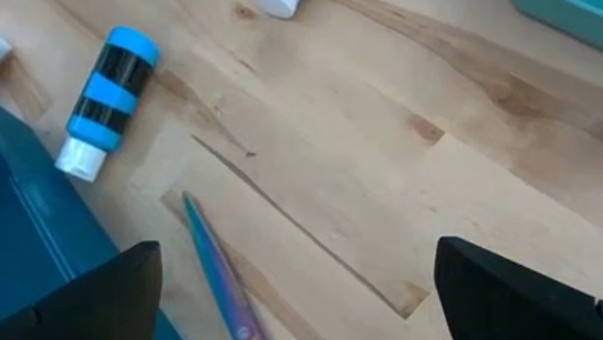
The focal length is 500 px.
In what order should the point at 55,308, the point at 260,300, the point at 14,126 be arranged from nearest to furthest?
1. the point at 55,308
2. the point at 260,300
3. the point at 14,126

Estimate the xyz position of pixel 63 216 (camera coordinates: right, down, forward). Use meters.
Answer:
(-0.134, 0.026, 0.271)

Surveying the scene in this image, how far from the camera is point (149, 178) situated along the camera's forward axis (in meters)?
0.311

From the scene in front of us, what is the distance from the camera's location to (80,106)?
0.995 ft

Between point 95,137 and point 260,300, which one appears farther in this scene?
point 95,137

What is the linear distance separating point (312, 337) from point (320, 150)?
10.0 centimetres

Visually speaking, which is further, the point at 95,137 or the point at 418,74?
the point at 95,137

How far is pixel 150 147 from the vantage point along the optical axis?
0.318m

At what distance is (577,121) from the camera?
0.248 meters

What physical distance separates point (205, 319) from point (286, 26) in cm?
18.3

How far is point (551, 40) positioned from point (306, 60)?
130mm

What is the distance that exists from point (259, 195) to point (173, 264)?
0.214 ft

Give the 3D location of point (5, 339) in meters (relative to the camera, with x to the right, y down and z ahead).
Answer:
(-0.038, 0.022, 0.060)

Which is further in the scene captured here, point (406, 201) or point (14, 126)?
point (14, 126)

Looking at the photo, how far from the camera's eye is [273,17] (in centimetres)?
32.0

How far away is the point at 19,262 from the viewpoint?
1.042 feet

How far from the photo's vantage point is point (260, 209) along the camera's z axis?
0.282 metres

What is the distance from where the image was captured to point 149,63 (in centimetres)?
32.1

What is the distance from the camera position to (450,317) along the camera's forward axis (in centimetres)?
10.3

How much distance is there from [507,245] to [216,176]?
161mm

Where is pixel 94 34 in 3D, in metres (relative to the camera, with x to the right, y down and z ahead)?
(-0.156, -0.102, 0.365)

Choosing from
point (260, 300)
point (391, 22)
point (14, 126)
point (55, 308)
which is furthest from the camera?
point (14, 126)

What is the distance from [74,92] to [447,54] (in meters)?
0.257
